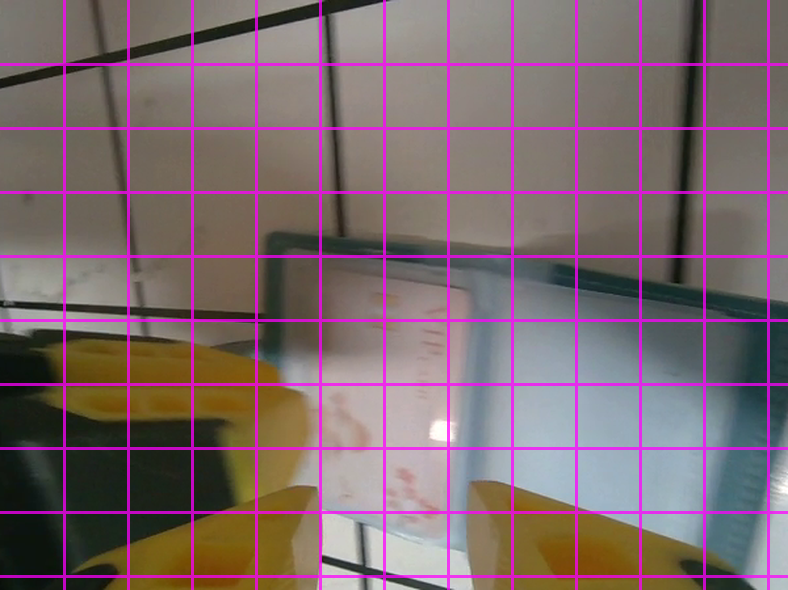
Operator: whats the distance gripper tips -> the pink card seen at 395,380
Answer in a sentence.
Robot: It's 3.0 in.
